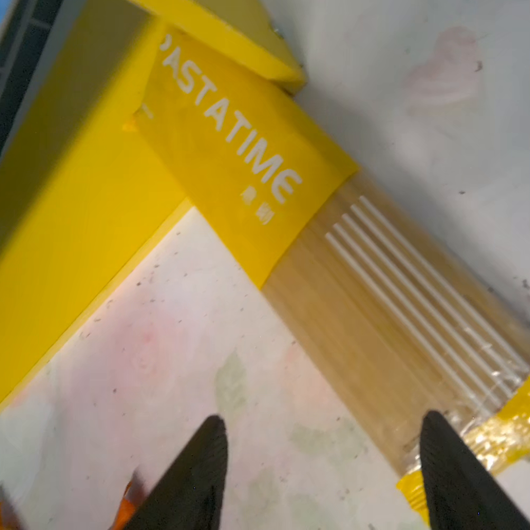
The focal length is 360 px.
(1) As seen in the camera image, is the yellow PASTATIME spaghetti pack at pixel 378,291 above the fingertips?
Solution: Yes.
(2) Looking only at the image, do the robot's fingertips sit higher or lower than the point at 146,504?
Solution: Higher.
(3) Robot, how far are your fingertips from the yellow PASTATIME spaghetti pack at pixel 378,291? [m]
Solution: 0.069m.
